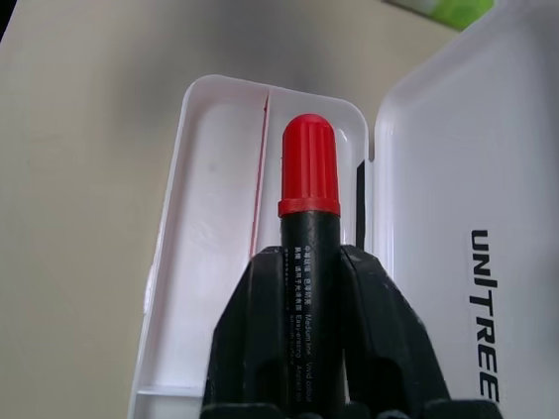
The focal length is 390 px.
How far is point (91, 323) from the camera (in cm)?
15.0
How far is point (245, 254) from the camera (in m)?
0.165
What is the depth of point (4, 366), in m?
0.140
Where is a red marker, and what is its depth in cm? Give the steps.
Pixel: (309, 168)
Endpoints: (285, 268), (337, 267)
Apparent size = √((337 - 285)² + (268 - 267)²) = 52 px
Physical size ≈ 1.4 cm
Depth = focal length × physical size / apparent size = 390 × 1.4 / 52 = 10.5 cm
